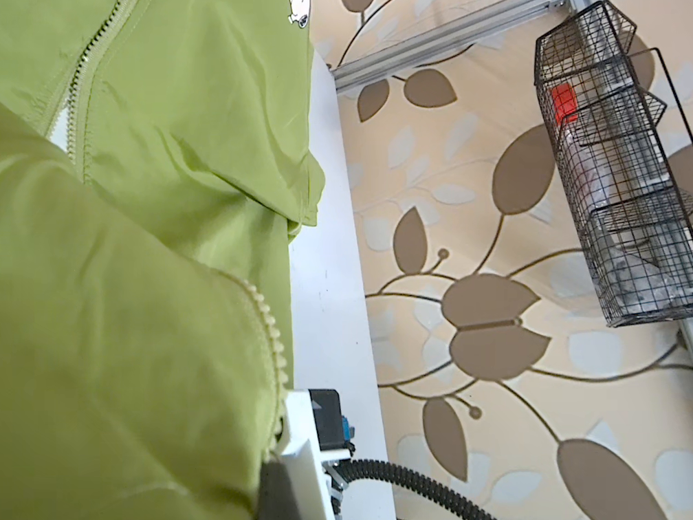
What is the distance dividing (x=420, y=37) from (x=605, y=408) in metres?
0.616

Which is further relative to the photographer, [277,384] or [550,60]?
[550,60]

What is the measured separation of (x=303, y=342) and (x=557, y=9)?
27.05 inches

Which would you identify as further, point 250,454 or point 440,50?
point 440,50

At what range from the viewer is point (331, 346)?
58.1 cm

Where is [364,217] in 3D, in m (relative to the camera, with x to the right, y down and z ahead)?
(0.024, -0.074, 0.869)

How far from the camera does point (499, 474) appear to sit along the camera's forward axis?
0.737 metres

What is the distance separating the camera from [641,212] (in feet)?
2.188

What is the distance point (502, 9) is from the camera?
0.822m

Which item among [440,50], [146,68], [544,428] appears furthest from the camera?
[440,50]

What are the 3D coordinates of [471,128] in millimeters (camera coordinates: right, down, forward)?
(206, -214, 840)

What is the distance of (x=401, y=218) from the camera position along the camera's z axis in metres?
0.849

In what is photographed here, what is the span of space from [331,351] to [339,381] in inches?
1.52

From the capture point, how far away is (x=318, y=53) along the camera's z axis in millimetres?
840

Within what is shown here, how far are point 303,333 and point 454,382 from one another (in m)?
0.354

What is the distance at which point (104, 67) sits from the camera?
0.257 m

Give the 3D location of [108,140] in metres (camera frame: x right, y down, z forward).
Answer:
(-0.150, -0.070, 0.264)

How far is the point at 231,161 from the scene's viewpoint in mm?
346

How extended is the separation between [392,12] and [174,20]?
0.604 metres

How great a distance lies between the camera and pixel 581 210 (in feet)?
2.200

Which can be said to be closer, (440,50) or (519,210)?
(519,210)

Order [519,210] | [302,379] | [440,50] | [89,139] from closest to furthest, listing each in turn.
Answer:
[89,139]
[302,379]
[519,210]
[440,50]

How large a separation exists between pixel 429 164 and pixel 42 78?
70.7 cm
